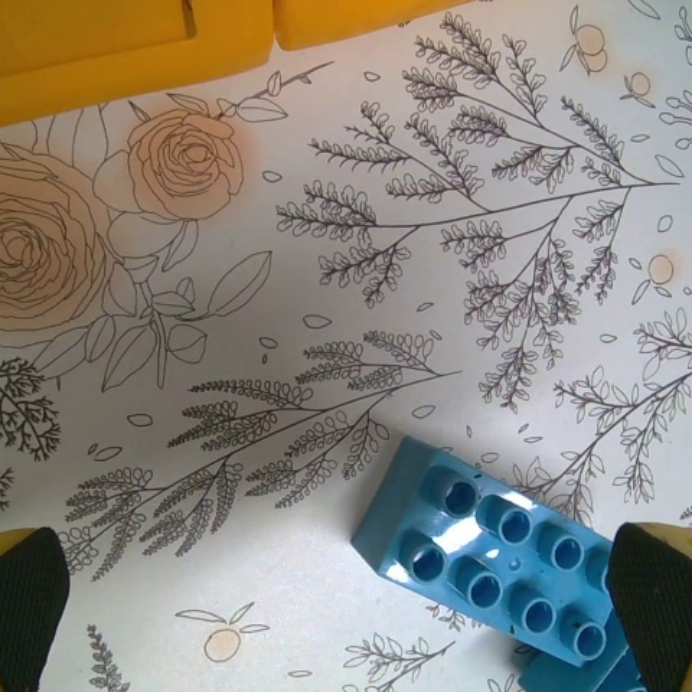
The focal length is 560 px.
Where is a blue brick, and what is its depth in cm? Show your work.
Pixel: (446, 532)
Endpoints: (377, 495), (609, 614)
Size in the image = √((609 − 377)² + (614 − 495)²) = 261 px
Real size ≈ 6.5 cm
Distance = focal length × real size ÷ size in the image = 560 × 6.5 ÷ 261 = 13.9 cm
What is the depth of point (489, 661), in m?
0.153
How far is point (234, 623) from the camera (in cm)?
13.5
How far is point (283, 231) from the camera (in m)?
0.138
